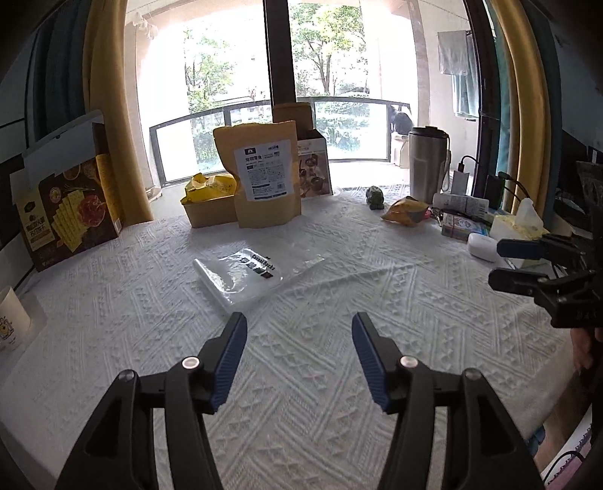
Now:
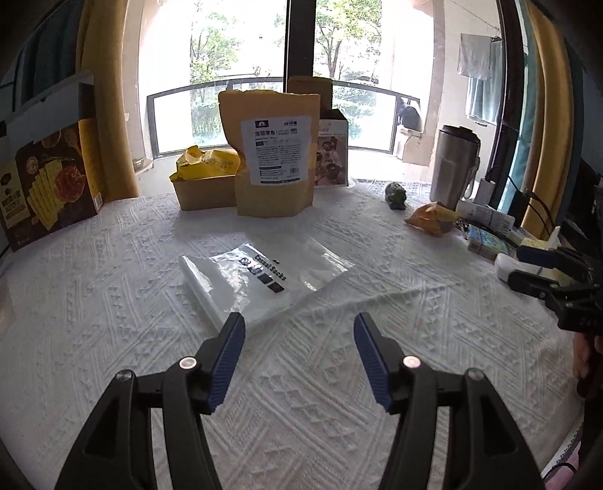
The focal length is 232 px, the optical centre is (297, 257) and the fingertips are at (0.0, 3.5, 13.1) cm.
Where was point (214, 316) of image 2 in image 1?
[221, 299]
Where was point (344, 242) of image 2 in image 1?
[325, 239]
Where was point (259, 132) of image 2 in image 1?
[248, 158]
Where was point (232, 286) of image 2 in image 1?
[234, 277]
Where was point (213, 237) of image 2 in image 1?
[220, 245]
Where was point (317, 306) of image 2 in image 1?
[299, 286]
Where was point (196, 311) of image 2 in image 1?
[206, 297]
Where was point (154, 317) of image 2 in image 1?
[174, 304]
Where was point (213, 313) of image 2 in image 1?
[221, 296]
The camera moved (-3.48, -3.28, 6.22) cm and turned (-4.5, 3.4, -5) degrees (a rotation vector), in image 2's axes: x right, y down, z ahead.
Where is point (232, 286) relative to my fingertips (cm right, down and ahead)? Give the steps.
Same point in image 1: (234, 277)
Lens distortion: small
Without the rotation = (234, 277) rotated by (4.5, -3.4, 5) degrees = (218, 253)
Disparity in y = 253 - 286 = -33 px
Pixels from centre = 253 - 257 = -4 px
Depth = (focal length · move down - pixels from centre · move ahead) / disparity = (232 · (-3.28) - (-4) · 6.22) / (-33) = (-760.96 - (-24.88)) / (-33) = -736.08 / (-33) = 22.3 cm
Right of the camera ≈ -6.5 cm
Down from the camera ≈ 2.9 cm
Offset = (right, down, depth) - fingertips = (-6.5, 2.9, 22.3) - (0.0, 3.5, 13.1) = (-6.5, -0.6, 9.2) cm
Between the fingers? no
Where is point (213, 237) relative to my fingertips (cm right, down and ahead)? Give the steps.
Same point in image 1: (220, 245)
Lens distortion: small
Without the rotation = (220, 245) rotated by (4.5, -3.4, 5) degrees = (206, 219)
Disparity in y = 219 - 237 = -18 px
Pixels from centre = 219 - 257 = -38 px
Depth = (focal length · move down - pixels from centre · move ahead) / disparity = (232 · (-3.28) - (-38) · 6.22) / (-18) = (-760.96 - (-236.36)) / (-18) = -524.6 / (-18) = 29.1 cm
Right of the camera ≈ -11.1 cm
Down from the camera ≈ -2.7 cm
Offset = (right, down, depth) - fingertips = (-11.1, -2.7, 29.1) - (0.0, 3.5, 13.1) = (-11.1, -6.2, 16.0) cm
Between the fingers? no
